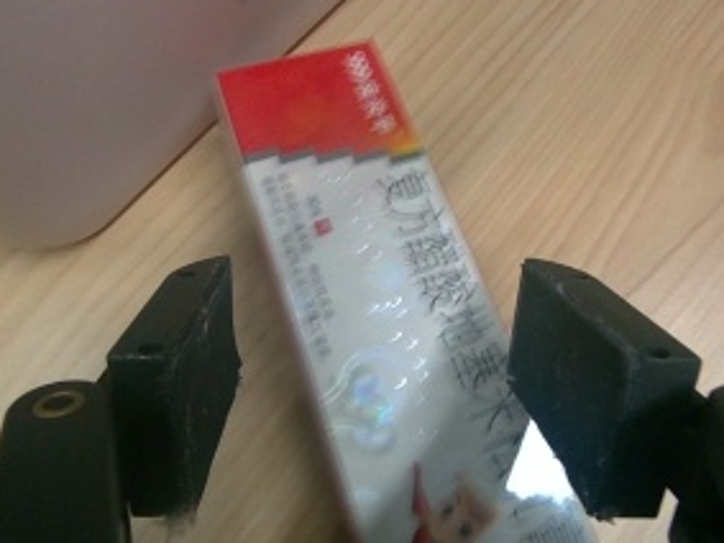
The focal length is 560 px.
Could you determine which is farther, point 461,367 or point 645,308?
point 645,308

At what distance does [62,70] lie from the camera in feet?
0.326

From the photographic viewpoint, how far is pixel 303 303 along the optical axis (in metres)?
0.113

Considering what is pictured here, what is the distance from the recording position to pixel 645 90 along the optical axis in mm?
165

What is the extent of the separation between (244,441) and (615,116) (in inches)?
5.24

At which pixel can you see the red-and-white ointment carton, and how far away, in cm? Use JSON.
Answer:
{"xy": [385, 324], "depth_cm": 11.2}

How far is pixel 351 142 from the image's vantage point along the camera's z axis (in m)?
0.127

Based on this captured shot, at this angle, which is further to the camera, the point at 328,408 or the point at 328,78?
the point at 328,78

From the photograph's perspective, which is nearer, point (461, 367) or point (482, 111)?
point (461, 367)

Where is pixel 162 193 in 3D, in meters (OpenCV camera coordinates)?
(-0.054, -0.021, 0.147)

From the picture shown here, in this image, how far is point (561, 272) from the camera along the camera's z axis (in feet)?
0.297

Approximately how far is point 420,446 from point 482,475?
12 mm

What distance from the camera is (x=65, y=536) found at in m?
0.046

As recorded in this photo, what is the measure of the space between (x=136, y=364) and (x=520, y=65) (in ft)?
0.473

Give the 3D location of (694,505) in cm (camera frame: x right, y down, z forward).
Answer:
(3.9, 2.8, 6.8)

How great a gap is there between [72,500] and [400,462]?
0.064 metres

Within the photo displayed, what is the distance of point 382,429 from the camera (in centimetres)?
10.5

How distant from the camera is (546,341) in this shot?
0.087m
